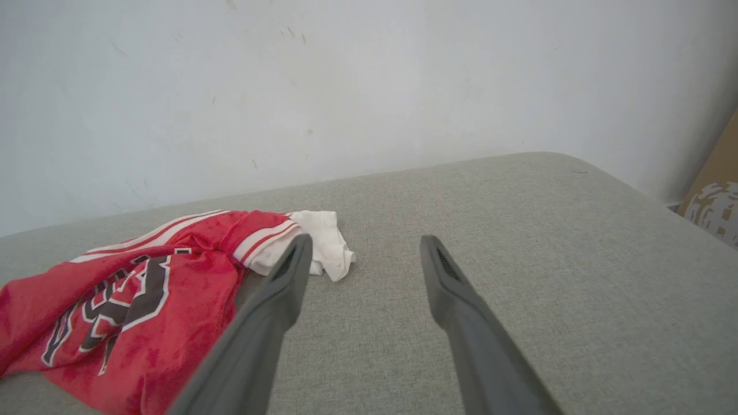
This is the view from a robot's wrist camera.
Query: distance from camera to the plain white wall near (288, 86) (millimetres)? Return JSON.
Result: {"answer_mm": 491}
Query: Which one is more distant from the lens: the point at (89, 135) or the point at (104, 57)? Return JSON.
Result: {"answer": "point at (89, 135)"}
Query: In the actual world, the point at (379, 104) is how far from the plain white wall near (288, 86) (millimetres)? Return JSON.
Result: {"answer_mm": 162}
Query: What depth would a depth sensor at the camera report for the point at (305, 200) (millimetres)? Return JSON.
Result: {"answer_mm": 387}
